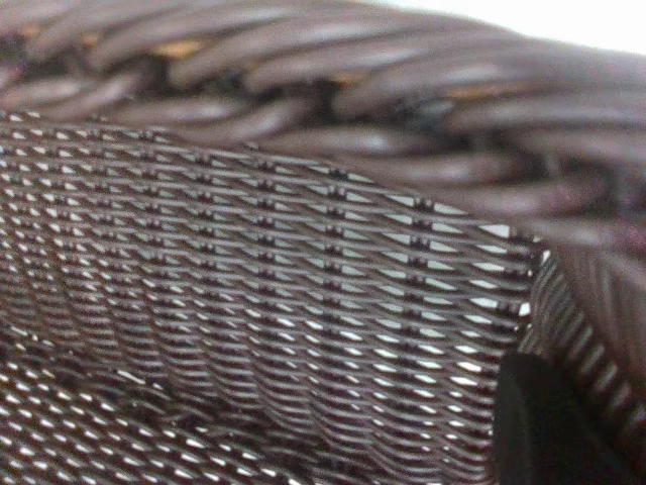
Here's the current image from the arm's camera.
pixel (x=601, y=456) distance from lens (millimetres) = 88
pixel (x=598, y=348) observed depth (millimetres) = 105
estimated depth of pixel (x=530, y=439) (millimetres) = 93
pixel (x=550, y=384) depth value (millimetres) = 109
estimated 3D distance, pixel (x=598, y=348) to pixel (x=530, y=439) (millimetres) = 23
